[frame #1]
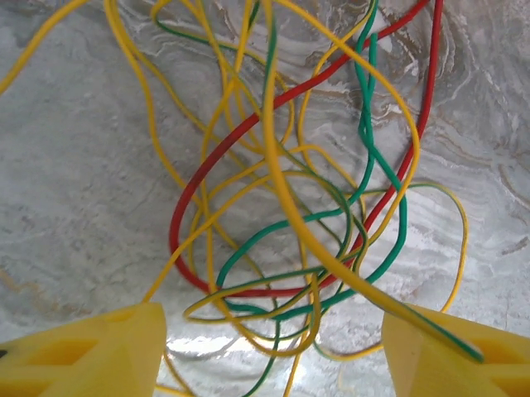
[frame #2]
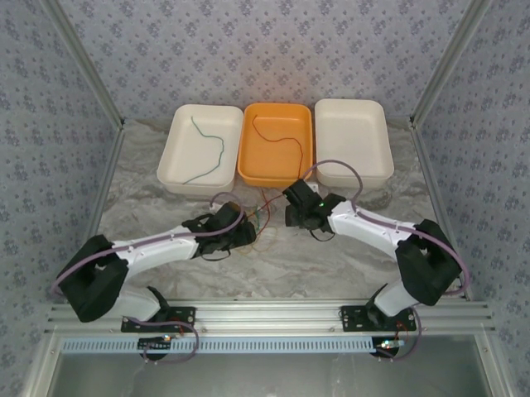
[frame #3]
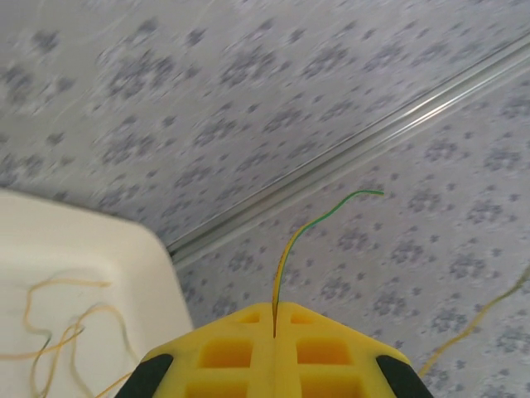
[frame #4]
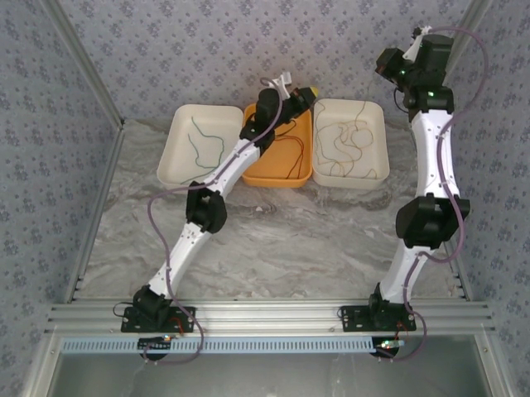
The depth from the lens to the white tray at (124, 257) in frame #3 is 41.2 centimeters.
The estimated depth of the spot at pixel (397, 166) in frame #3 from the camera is 54.1 centimeters.
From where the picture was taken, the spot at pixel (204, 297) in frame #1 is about 12.3 centimeters away.
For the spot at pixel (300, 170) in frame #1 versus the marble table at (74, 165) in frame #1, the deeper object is the spot at pixel (300, 170) in frame #1.
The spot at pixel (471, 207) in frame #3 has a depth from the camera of 50.0 centimeters.
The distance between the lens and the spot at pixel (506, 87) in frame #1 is 17.7 centimeters.
